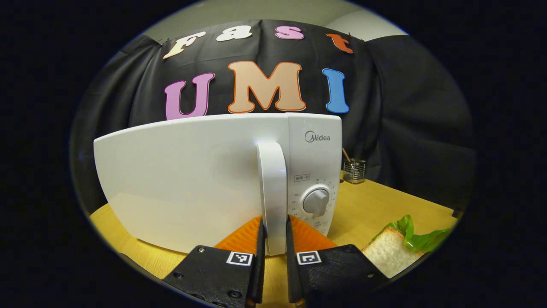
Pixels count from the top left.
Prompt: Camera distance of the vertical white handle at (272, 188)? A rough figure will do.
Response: 0.10 metres

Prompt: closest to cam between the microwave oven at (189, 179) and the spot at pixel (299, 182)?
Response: the microwave oven at (189, 179)

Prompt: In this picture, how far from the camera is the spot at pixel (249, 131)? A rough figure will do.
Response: 0.12 metres

